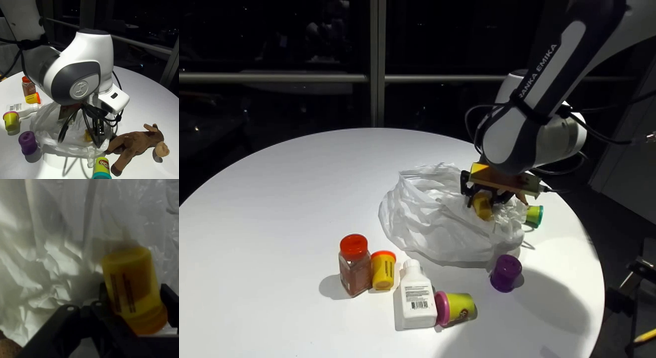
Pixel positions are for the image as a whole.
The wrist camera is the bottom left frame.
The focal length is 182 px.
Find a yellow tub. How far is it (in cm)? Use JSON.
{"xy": [132, 283], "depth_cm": 12.3}
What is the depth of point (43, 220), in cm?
13.4
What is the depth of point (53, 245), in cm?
14.1
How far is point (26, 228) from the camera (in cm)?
13.2
